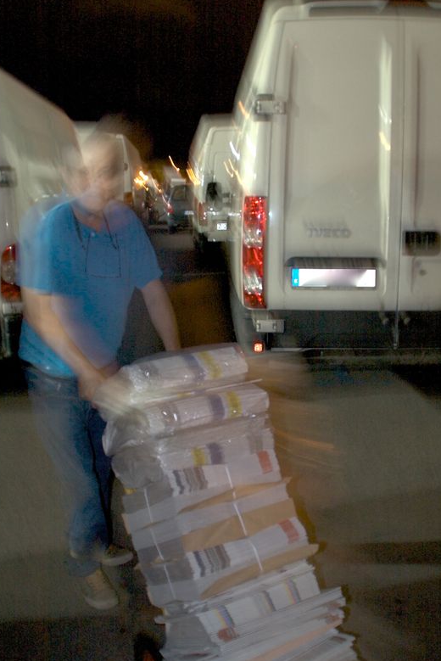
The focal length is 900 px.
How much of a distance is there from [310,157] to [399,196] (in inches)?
27.8

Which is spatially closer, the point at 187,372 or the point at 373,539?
the point at 187,372

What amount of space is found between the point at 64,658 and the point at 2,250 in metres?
4.46

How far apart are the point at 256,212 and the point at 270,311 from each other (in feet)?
2.42

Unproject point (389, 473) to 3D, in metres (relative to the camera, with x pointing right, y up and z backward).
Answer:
(1.08, -0.91, -5.69)

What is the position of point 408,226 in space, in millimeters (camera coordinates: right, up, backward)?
(1367, 759, -6519)

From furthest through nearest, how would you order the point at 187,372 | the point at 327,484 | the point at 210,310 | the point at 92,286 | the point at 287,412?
the point at 210,310
the point at 287,412
the point at 327,484
the point at 92,286
the point at 187,372

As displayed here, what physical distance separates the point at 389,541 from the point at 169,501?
2.03 metres

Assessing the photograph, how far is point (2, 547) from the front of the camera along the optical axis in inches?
186

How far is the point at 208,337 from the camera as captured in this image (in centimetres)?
1010

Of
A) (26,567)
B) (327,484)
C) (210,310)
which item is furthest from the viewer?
(210,310)

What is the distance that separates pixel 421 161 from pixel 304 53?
1.15 meters

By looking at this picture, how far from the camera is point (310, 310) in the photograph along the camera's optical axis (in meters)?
6.63

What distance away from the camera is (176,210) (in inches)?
1117

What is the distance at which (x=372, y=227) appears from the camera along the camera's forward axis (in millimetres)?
6545

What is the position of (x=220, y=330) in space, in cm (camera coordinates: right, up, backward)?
(0, 0, -1060)

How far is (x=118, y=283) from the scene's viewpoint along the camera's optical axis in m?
3.82

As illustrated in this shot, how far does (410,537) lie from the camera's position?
466 cm

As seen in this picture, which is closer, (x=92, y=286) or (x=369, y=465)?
(x=92, y=286)

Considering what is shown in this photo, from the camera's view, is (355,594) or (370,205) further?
(370,205)

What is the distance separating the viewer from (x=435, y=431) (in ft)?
21.4

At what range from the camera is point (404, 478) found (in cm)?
559

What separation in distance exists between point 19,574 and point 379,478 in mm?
2336
